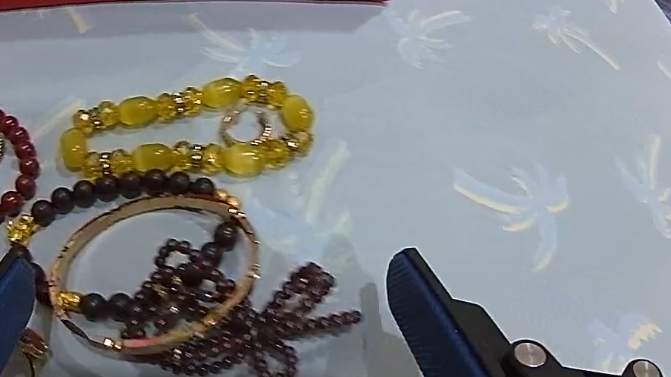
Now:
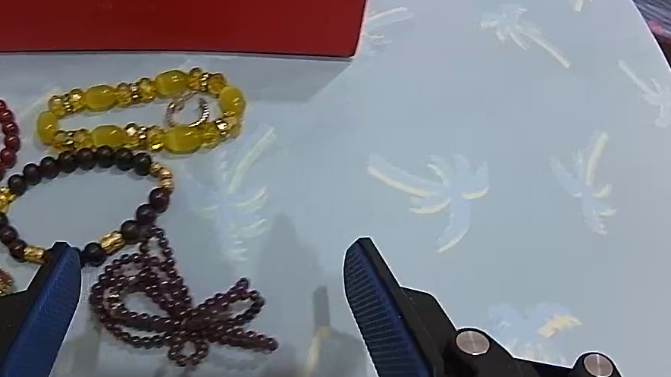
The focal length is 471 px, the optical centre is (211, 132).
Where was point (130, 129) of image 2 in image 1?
[181, 148]
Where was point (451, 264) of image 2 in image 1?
[546, 283]
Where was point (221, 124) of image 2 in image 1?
[290, 140]
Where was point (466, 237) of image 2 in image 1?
[556, 253]
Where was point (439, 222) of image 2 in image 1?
[530, 239]
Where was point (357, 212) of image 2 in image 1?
[450, 234]
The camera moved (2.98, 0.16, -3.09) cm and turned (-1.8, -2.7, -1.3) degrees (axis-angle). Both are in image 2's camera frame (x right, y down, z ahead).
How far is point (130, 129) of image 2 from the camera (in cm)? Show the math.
Same point in image 1: (181, 148)
Lens distortion: small
Corrected for the turn = (181, 148) rotated by (1.8, 2.7, 1.3) degrees = (203, 133)
Disparity in x = 203 - 130 = 73 px
Pixels from centre = 203 - 211 = -8 px
Depth = (focal length * move right - pixels from centre * move ahead) / disparity = (471 * 2.98 - (-8) * (-3.09)) / 73 = (1403.58 - 24.72) / 73 = 1378.86 / 73 = 18.9 cm
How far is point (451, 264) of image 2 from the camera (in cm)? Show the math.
Same point in image 1: (546, 283)
Lens distortion: too large to triangulate
Depth by eye ≈ 14.9 cm
